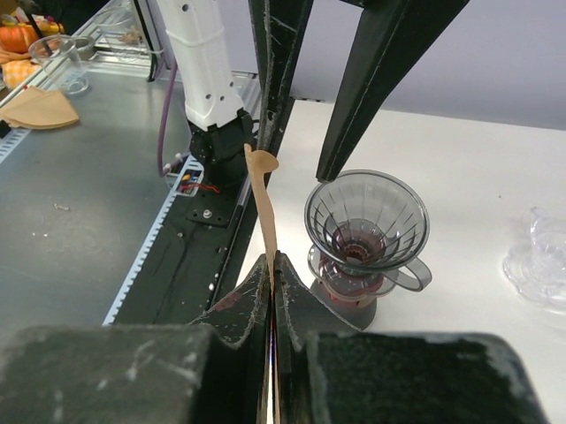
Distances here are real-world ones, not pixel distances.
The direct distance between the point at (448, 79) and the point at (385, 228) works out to 51.4 centimeters.
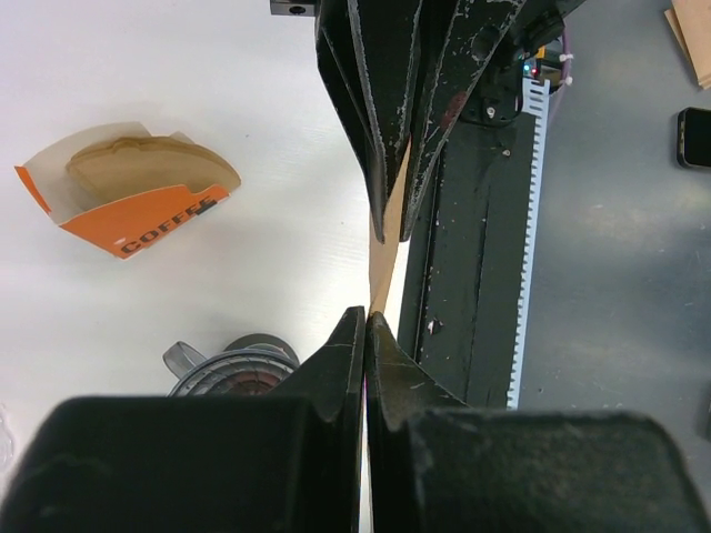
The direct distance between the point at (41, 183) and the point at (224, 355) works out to 20.2 centimeters.
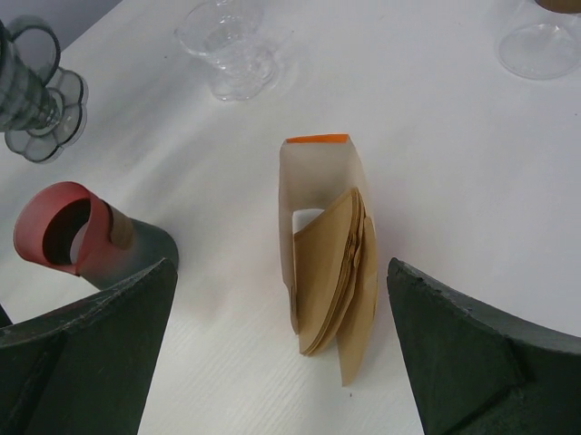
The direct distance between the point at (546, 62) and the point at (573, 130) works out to 9.5 centimeters.
